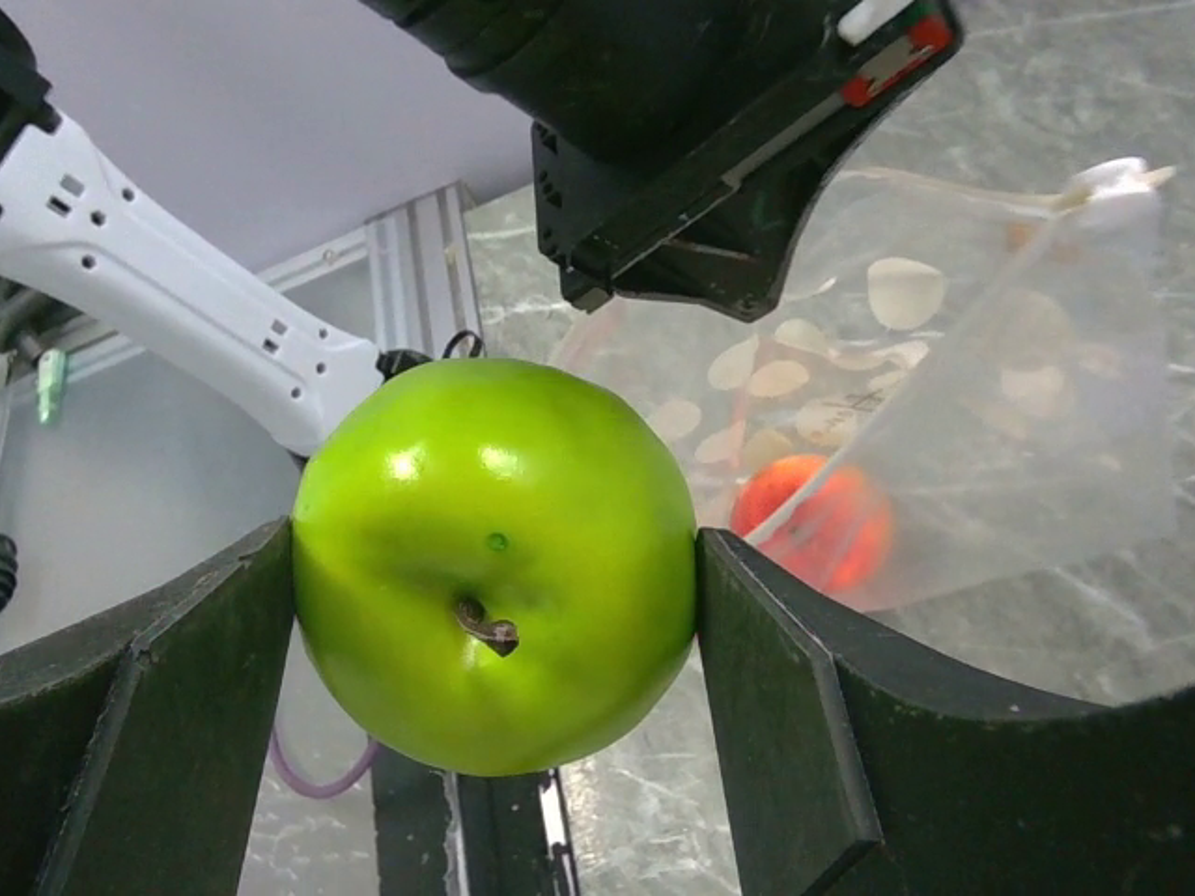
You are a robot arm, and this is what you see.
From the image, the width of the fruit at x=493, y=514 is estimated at 6.7 cm.
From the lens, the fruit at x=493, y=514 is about 12.5 cm away.
